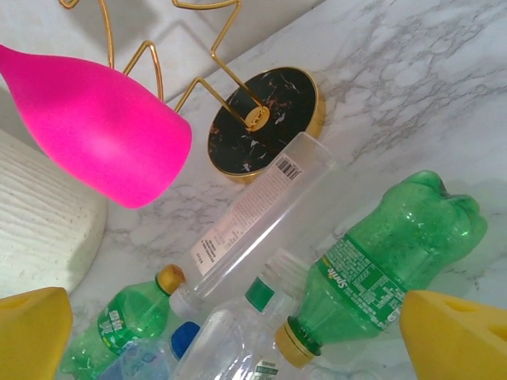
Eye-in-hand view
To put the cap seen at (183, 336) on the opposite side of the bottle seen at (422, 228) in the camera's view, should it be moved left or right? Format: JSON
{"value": "right"}
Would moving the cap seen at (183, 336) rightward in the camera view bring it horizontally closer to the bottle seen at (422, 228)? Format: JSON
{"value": "yes"}
